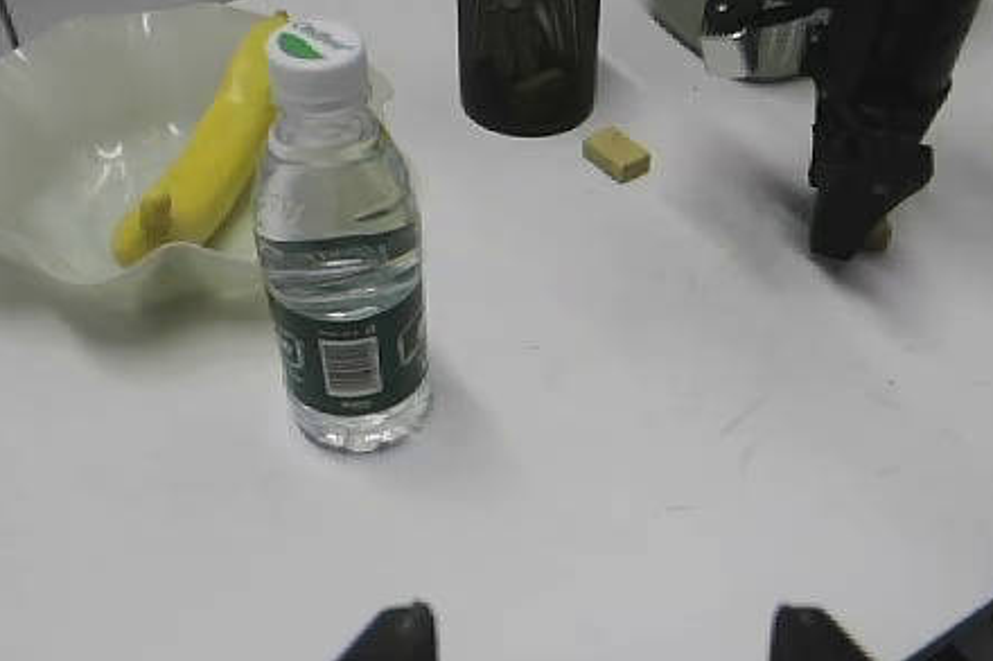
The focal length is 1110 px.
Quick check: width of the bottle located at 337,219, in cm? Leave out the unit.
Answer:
5.6
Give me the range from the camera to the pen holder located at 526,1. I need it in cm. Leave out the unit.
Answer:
56.1
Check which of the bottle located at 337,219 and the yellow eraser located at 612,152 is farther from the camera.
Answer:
yellow eraser
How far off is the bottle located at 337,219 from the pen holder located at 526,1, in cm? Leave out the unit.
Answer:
24.1
